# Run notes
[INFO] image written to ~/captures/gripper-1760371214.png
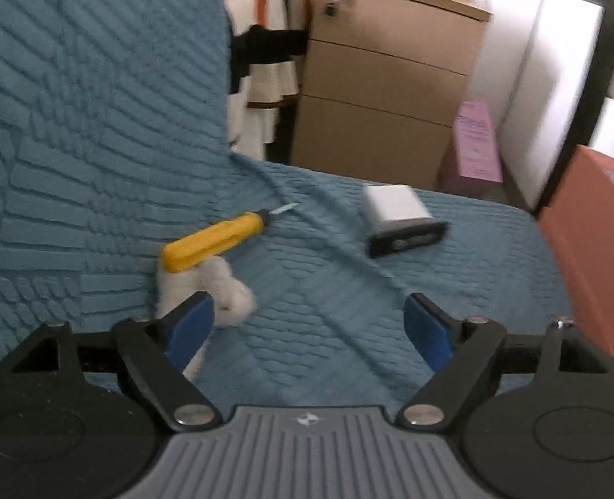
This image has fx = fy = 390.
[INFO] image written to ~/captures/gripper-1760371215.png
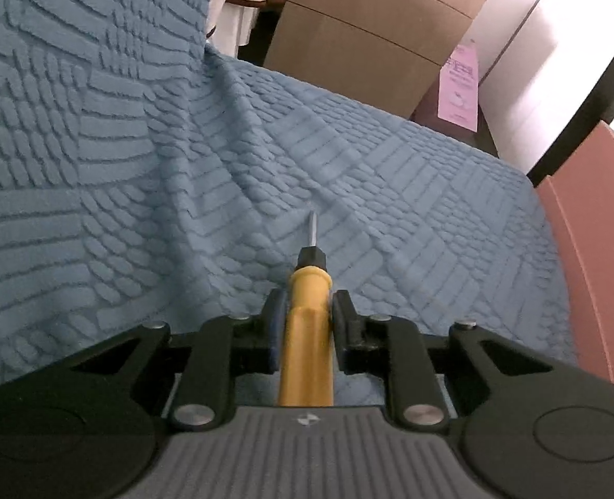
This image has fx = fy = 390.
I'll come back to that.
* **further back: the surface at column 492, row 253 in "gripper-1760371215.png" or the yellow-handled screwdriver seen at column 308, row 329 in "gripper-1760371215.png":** The surface at column 492, row 253 in "gripper-1760371215.png"
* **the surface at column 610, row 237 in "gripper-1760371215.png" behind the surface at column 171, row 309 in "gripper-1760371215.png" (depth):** 3.1 inches
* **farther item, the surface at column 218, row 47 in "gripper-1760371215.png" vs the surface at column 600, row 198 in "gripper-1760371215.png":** The surface at column 218, row 47 in "gripper-1760371215.png"
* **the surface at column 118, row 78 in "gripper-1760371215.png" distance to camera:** 7.4 inches
